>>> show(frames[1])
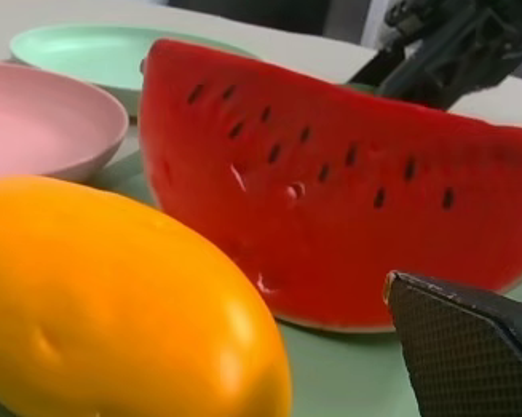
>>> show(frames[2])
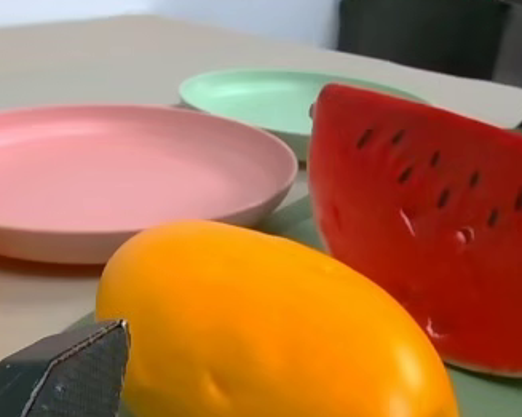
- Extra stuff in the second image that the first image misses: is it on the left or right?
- Left
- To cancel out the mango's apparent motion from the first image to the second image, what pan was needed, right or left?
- Right
